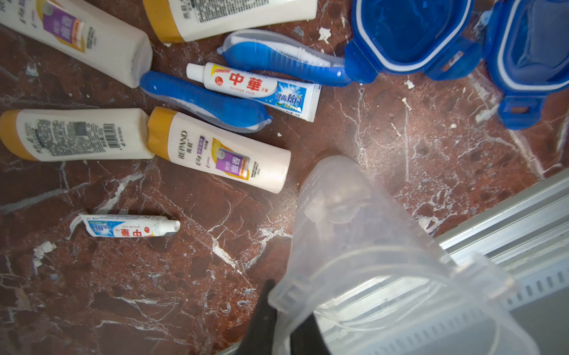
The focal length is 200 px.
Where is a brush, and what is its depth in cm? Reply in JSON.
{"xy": [202, 103], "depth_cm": 16.4}
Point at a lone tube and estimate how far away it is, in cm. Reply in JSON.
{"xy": [129, 228], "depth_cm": 20.3}
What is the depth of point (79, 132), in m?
0.164
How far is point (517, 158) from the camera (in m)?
0.186
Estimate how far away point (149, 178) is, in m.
0.202
